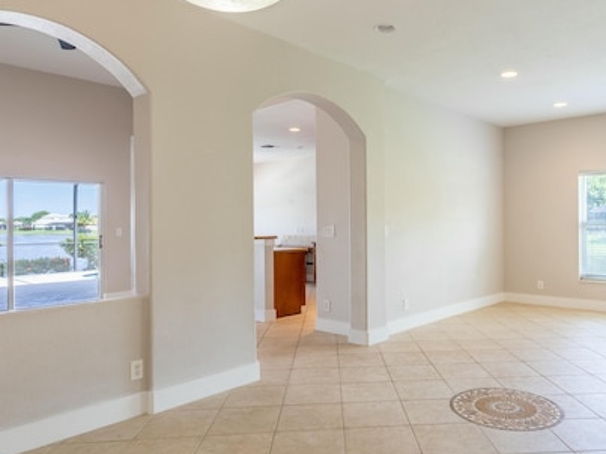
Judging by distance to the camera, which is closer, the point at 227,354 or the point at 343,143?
the point at 227,354

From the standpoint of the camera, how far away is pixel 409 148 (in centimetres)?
527

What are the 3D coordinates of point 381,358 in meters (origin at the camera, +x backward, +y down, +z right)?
(-4.10, 1.28, 0.77)

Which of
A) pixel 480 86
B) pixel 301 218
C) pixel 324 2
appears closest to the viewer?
pixel 324 2

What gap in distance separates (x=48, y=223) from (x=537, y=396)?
569 cm

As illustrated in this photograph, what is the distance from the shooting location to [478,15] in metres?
3.15

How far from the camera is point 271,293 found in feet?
19.8

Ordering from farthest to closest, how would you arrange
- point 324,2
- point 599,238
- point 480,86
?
point 599,238 → point 480,86 → point 324,2

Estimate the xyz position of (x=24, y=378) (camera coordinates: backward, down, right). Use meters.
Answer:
(-2.77, 0.88, -1.57)

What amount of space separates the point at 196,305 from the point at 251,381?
83 centimetres

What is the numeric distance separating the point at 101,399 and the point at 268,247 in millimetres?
3191

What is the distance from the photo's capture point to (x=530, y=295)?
6.48 m

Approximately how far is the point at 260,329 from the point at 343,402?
8.24 ft

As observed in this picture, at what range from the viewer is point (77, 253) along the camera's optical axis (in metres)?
6.07

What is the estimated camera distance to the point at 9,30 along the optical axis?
425 cm

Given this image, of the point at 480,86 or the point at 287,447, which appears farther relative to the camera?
the point at 480,86

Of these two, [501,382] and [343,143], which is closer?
[501,382]

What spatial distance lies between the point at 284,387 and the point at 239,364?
16.0 inches

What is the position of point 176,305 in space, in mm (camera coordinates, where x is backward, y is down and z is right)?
(-3252, 566, -866)

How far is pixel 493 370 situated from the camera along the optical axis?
3.56m

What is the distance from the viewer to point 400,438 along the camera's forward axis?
253 cm

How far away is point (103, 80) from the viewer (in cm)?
567

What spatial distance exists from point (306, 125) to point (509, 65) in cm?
360
